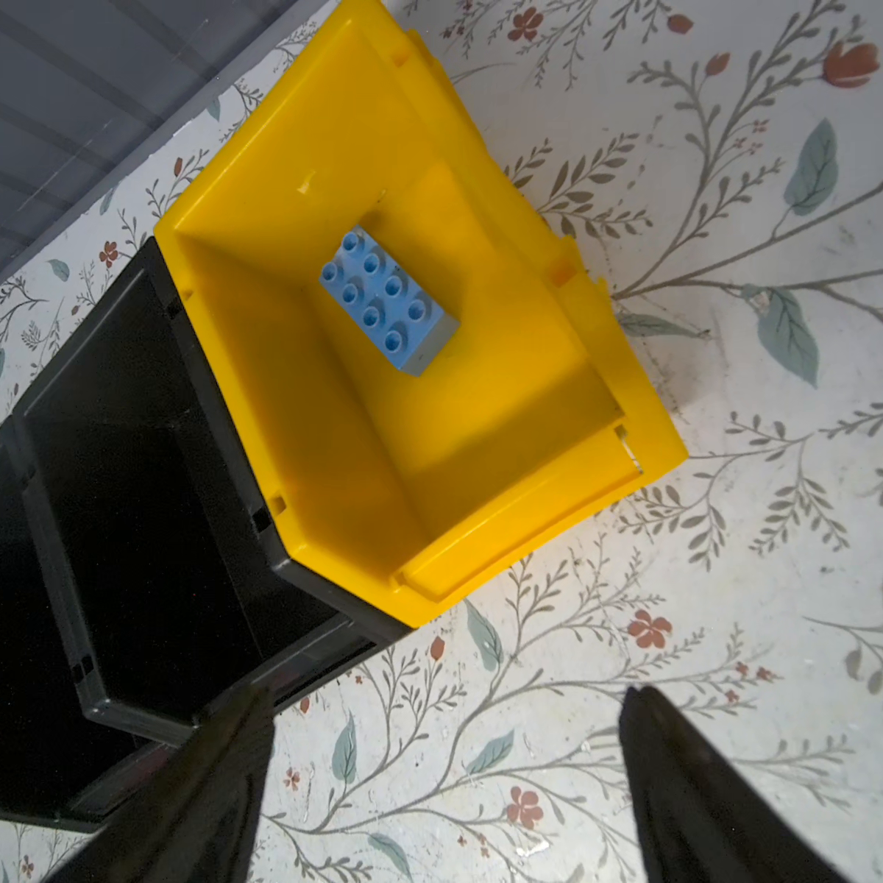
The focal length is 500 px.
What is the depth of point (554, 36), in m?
0.217
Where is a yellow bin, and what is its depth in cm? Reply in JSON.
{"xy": [422, 476], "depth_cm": 22.9}
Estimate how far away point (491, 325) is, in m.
0.221
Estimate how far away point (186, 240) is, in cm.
19.7
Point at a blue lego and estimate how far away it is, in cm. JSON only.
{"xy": [383, 299], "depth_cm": 22.1}
